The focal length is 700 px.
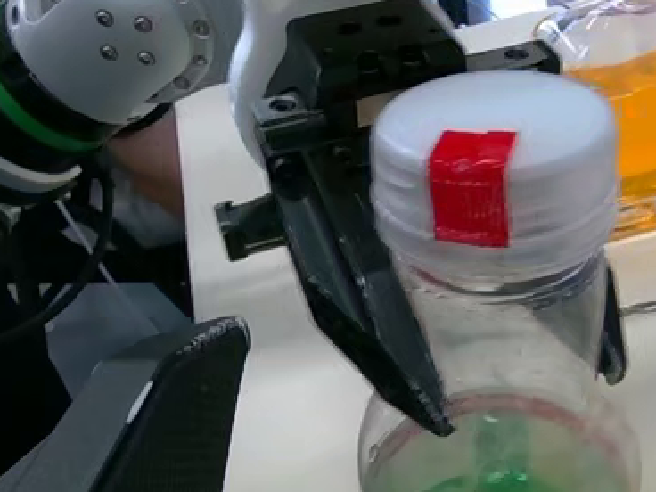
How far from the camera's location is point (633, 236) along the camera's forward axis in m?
0.381

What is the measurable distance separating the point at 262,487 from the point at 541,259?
0.737 ft

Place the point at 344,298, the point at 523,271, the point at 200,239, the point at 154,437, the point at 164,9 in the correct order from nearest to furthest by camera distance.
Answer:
the point at 154,437 < the point at 523,271 < the point at 344,298 < the point at 164,9 < the point at 200,239

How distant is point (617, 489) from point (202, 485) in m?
0.095

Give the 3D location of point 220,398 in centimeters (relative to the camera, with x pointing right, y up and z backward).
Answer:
(-1.3, -1.9, -8.9)

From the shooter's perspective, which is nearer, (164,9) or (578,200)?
(578,200)

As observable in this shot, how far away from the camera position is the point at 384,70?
0.527 feet

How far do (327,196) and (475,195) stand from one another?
6.3cm

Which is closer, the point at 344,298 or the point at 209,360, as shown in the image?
the point at 209,360

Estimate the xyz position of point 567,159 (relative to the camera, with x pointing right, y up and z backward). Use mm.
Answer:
(30, 11, -86)

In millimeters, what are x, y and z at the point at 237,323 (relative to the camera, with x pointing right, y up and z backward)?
(-12, -11, -100)

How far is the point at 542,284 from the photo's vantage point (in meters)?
0.098

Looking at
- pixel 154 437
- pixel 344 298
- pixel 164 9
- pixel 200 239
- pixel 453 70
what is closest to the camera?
pixel 154 437

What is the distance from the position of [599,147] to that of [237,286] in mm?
328

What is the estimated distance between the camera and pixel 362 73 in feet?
0.525

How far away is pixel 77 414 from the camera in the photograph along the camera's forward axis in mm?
72

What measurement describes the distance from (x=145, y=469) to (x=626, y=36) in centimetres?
33.5

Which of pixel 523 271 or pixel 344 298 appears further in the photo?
pixel 344 298

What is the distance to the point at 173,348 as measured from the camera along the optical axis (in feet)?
0.274

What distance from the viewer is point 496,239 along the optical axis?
9.1 centimetres

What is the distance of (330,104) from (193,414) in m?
0.095

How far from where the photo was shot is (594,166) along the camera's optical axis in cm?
8.9

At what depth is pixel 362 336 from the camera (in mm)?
124
